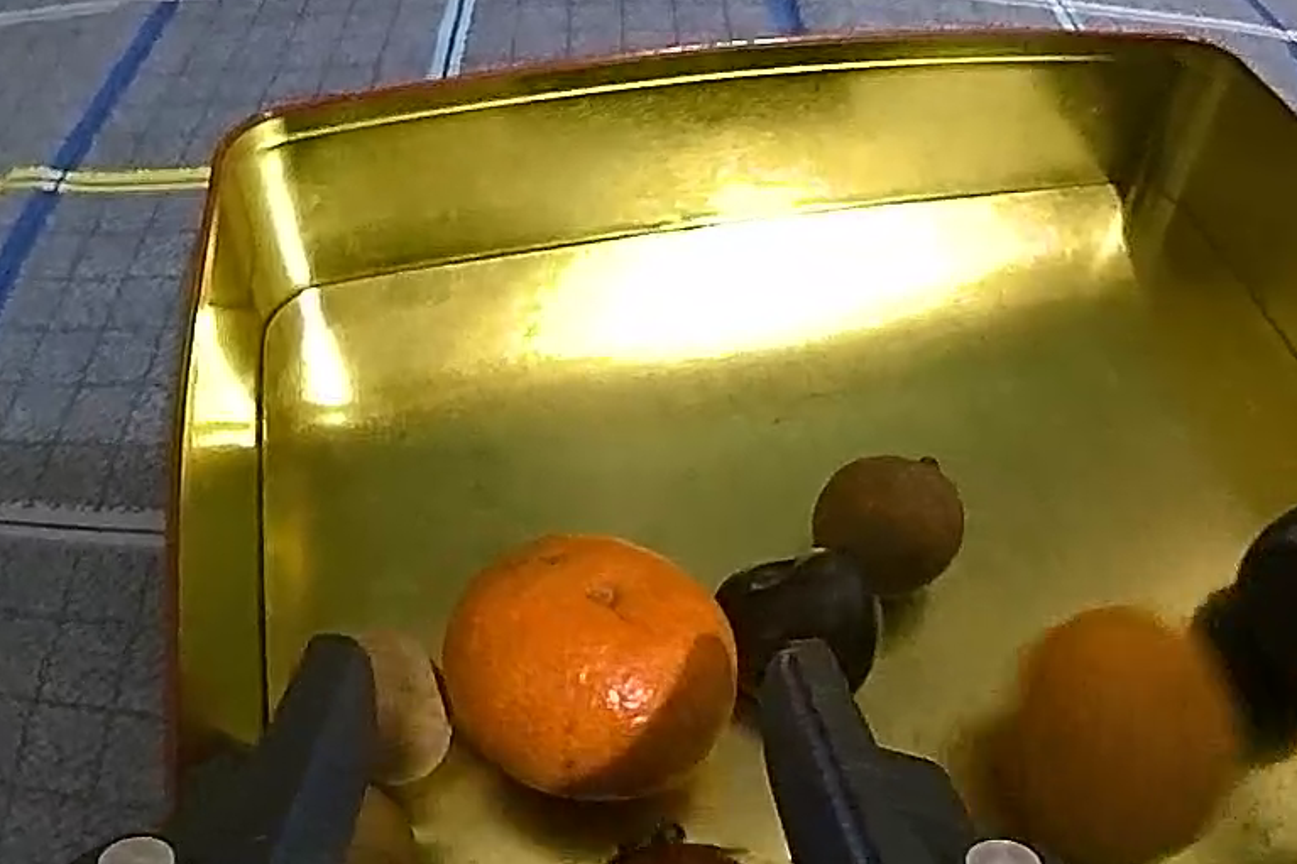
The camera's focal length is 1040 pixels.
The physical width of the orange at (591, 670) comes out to 0.04 m.
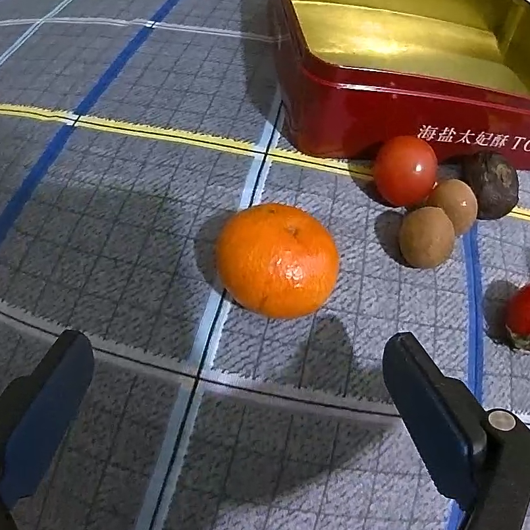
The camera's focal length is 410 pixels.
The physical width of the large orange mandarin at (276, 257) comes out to 0.04 m.
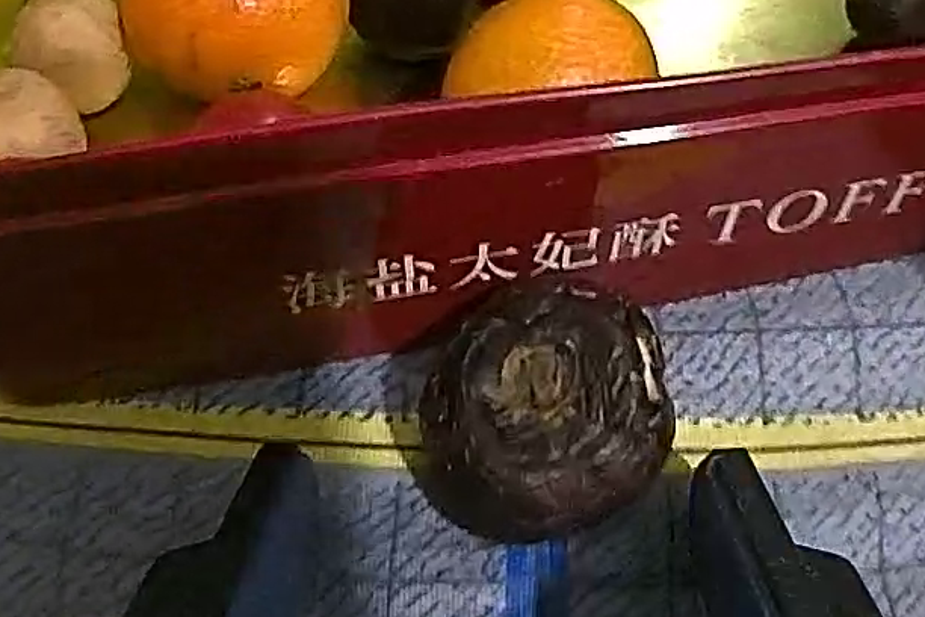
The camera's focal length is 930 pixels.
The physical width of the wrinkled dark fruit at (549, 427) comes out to 0.03 m.
